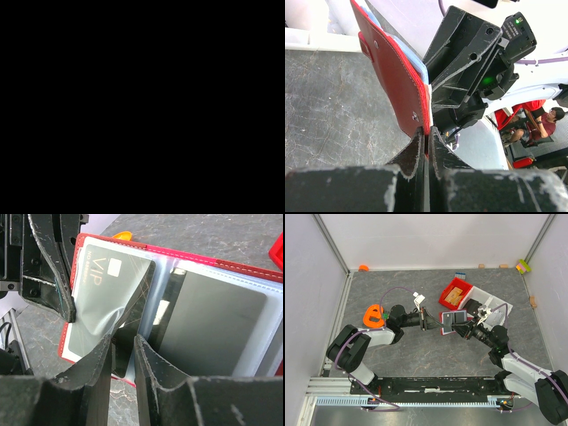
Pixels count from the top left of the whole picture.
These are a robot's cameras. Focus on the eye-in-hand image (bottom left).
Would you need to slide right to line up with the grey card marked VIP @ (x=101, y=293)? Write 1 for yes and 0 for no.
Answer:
0
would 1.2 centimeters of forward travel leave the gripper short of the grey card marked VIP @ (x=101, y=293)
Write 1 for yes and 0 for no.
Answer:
1
